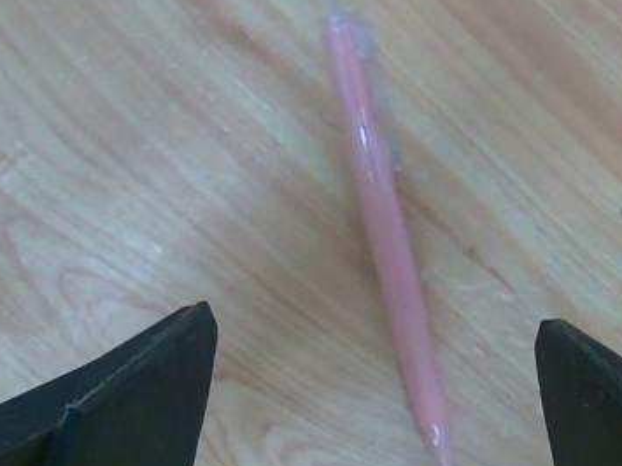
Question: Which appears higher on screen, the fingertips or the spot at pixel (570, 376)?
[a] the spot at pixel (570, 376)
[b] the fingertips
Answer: b

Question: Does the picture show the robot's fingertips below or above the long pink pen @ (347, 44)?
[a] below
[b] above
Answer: a

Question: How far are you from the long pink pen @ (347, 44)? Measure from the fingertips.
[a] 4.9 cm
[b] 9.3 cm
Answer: b

